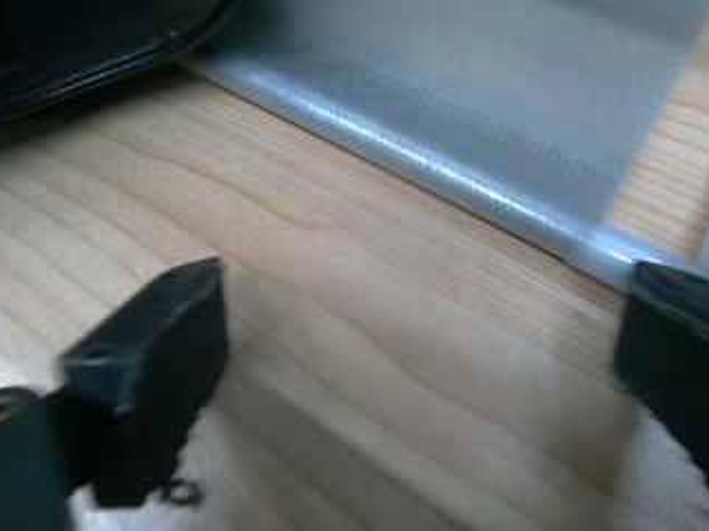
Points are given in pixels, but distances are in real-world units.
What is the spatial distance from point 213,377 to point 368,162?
67mm

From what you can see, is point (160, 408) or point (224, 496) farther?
point (224, 496)

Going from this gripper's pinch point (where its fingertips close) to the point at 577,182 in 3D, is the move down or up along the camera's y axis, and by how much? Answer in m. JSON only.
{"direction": "up", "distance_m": 0.027}

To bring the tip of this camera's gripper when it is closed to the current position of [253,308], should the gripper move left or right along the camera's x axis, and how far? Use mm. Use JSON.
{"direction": "left", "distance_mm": 36}

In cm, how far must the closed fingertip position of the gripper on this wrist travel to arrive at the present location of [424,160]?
3.3

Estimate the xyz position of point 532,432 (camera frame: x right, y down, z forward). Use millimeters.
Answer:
(35, 33, 93)

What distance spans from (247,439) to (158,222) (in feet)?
0.19

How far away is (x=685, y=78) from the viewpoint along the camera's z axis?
0.13 metres

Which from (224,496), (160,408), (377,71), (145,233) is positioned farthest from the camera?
(377,71)

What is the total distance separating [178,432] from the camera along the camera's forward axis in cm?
7.2

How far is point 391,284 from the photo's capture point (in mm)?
109

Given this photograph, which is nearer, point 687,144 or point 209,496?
point 209,496

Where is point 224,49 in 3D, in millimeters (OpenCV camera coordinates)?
(-37, -62, 139)

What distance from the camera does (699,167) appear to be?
120 millimetres

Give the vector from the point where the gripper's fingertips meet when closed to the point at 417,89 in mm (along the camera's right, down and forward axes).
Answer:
(4, -56, 22)

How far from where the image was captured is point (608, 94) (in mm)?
131

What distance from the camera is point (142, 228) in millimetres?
118

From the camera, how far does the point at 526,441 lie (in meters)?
0.09

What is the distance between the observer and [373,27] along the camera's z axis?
14.7cm

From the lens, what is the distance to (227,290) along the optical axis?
11.0 cm

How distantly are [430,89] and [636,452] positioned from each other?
0.10m

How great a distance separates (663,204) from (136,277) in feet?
0.42

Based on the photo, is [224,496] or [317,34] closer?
[224,496]

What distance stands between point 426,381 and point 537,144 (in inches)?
2.70

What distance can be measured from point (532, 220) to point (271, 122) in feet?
0.24

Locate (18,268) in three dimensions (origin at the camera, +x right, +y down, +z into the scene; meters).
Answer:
(-0.078, 0.001, 0.114)

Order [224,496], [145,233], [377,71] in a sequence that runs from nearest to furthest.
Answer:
1. [224,496]
2. [145,233]
3. [377,71]
